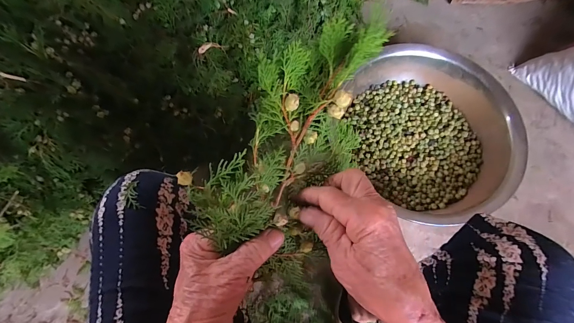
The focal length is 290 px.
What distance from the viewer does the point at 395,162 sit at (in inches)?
29.10

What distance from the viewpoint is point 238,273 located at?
0.23 metres

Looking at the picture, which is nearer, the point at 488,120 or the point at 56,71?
the point at 56,71

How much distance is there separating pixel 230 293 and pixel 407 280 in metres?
0.13

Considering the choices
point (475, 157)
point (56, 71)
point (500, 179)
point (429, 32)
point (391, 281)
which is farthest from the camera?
point (429, 32)

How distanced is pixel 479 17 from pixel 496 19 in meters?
0.05

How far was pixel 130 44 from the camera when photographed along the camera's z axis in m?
0.67

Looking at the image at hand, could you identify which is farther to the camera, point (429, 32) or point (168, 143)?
point (429, 32)

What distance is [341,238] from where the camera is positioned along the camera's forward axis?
22.5 cm

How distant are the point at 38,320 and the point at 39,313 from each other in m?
0.01

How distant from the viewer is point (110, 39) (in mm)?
657

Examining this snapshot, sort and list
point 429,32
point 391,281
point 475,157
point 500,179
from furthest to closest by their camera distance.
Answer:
point 429,32
point 475,157
point 500,179
point 391,281

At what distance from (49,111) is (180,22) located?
0.35 m

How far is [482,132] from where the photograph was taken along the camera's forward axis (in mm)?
746

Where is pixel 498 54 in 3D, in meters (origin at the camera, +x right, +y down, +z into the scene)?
(0.662, -0.334, 0.907)

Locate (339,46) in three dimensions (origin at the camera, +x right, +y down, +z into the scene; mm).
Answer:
(47, -104, 260)

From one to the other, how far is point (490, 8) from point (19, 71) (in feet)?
4.24

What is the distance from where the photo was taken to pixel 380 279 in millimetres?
198

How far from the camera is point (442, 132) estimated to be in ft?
2.50

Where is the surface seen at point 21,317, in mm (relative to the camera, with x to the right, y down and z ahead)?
(-600, 353, 654)

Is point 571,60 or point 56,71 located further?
point 571,60

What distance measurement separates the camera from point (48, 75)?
552 millimetres

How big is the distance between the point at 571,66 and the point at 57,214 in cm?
131.9
